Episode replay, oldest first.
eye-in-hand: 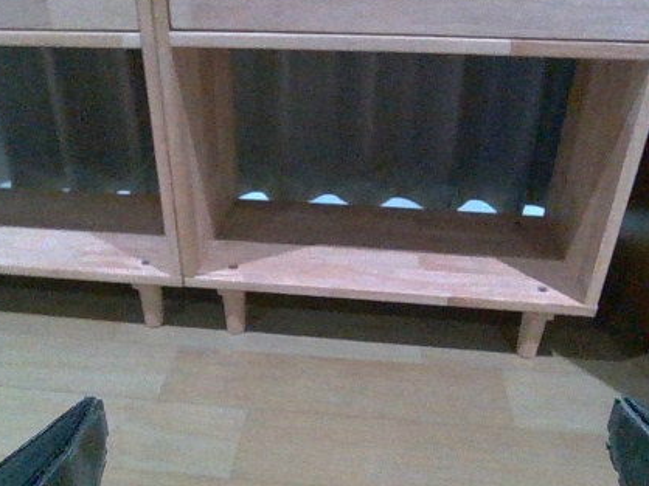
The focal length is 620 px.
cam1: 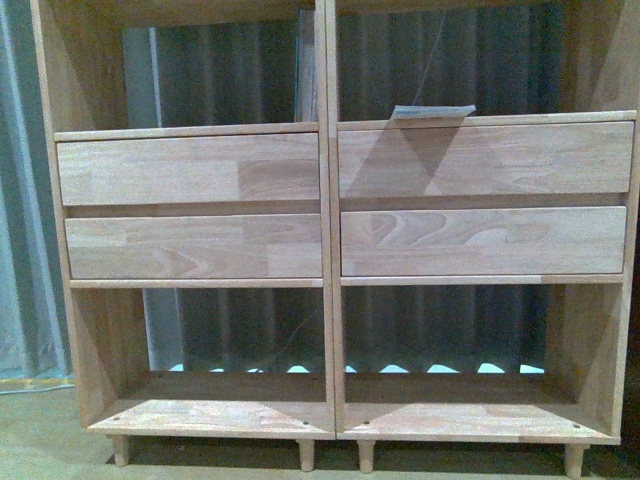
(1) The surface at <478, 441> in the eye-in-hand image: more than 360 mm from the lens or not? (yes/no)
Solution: Yes.
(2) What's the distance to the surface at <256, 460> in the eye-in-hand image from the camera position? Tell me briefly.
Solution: 762 mm, roughly.
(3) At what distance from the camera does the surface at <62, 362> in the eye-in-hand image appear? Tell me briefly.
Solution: The surface at <62, 362> in the eye-in-hand image sits about 909 mm away.
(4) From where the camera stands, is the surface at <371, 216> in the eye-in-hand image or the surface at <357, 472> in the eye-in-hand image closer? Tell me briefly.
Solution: That's the surface at <357, 472> in the eye-in-hand image.
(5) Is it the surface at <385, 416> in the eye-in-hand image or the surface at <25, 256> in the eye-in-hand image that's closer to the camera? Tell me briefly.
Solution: The surface at <385, 416> in the eye-in-hand image is closer to the camera.
